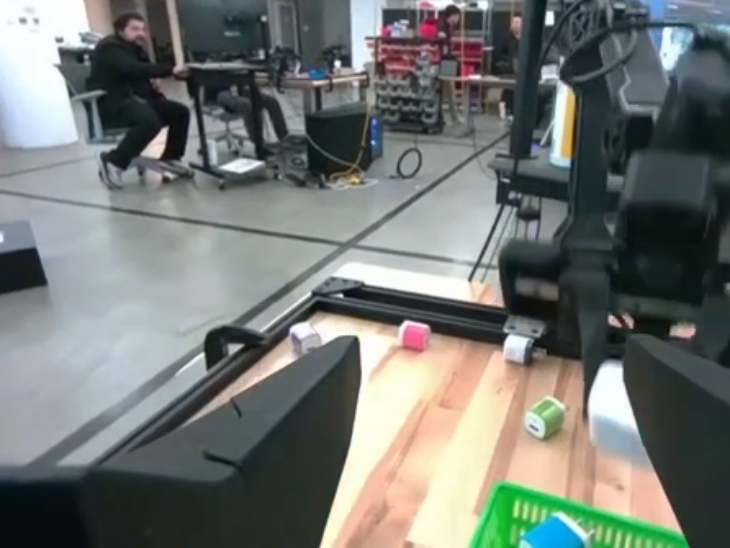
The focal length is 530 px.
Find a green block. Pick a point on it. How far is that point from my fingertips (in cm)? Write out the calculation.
Where the fingertips would meet: at (495, 354), depth ≈ 11.0 cm
Green block: at (544, 416), depth ≈ 54.3 cm
Forward = object depth − fingertip depth = 54.3 − 11.0 = 43.3 cm
Right of the fingertips ≈ 9.0 cm
Down from the fingertips ≈ 14.0 cm
Total distance = √(forward² + right² + down²) = √(43.3² + 9.0² + 14.0²) = 46.4 cm
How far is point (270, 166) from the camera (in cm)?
489.3
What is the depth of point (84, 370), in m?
2.100
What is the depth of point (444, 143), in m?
6.072
